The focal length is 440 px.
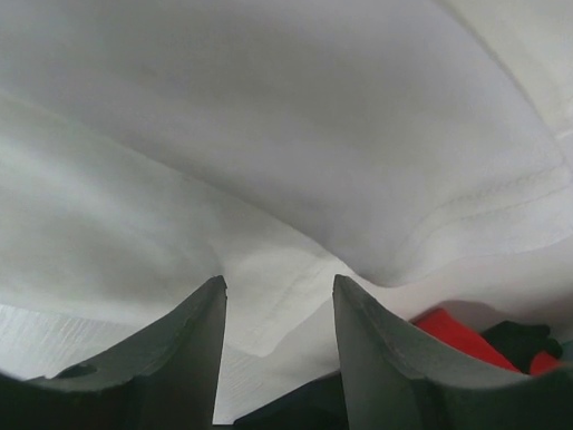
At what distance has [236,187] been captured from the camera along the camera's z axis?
11.7 centimetres

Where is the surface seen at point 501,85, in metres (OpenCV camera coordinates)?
(0.054, -0.033, 0.111)

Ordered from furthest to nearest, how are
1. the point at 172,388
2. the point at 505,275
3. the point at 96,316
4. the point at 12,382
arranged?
1. the point at 505,275
2. the point at 96,316
3. the point at 172,388
4. the point at 12,382

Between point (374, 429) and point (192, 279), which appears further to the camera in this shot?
point (192, 279)

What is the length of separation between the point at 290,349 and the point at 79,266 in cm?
14.2

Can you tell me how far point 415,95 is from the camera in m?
0.106

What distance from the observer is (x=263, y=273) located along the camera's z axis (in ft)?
0.523

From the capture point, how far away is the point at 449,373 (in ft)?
0.221

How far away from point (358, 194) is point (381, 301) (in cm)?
10.7

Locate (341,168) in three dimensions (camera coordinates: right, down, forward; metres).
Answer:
(0.015, -0.012, 0.118)

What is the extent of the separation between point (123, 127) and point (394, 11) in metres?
0.063

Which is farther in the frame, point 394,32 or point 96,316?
point 96,316

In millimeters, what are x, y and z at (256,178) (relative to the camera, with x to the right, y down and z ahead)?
(-8, -9, 115)

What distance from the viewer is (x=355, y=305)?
0.364 feet

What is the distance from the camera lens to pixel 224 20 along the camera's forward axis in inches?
3.24

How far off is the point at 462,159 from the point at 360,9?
6.2 centimetres

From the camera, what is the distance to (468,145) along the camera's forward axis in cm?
12.5

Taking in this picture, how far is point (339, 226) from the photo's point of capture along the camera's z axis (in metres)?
0.137

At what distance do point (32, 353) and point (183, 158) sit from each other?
0.472 feet

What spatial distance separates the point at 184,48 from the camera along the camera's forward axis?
85 millimetres

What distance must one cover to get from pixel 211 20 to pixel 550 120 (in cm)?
11.2

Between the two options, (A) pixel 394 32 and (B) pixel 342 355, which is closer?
(A) pixel 394 32

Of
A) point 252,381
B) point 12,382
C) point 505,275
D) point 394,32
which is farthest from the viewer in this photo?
point 252,381
